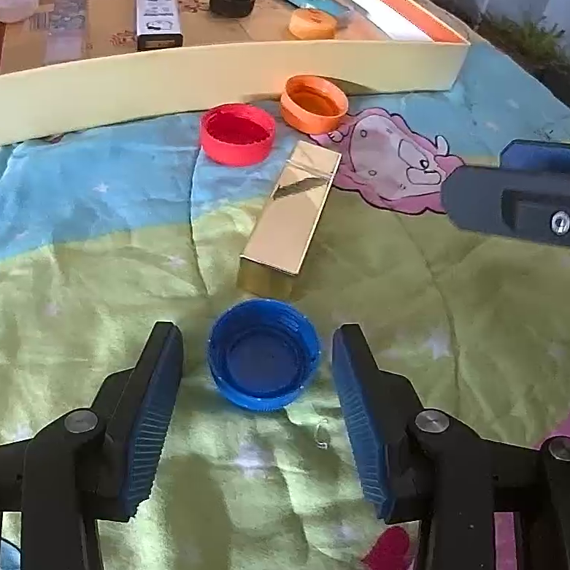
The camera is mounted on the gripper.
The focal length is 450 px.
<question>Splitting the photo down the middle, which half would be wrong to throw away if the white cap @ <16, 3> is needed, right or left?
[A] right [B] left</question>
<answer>B</answer>
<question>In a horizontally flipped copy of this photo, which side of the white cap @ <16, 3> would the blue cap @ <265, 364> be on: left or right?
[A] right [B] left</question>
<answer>B</answer>
